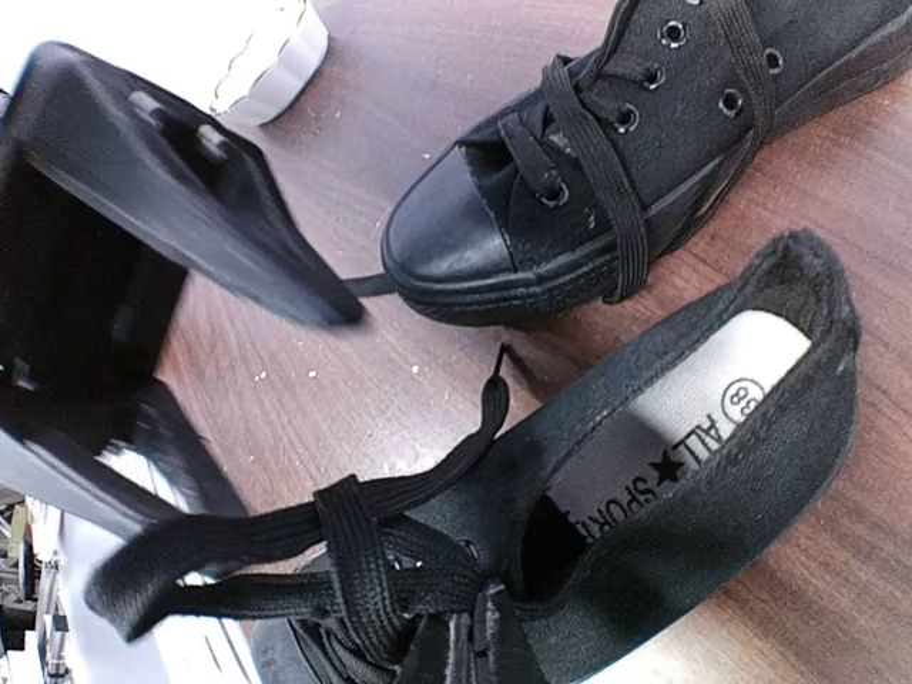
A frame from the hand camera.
Q: If you pull the printed insole at pixel (x=666, y=435) toward the centre of the photo, on which side of it are you, right or left?
A: left
Q: With image rows numbered from the top starting at zero, is the row number of the shoe at pixel (x=546, y=213) larger than that of the printed insole at pixel (x=666, y=435)?
A: no
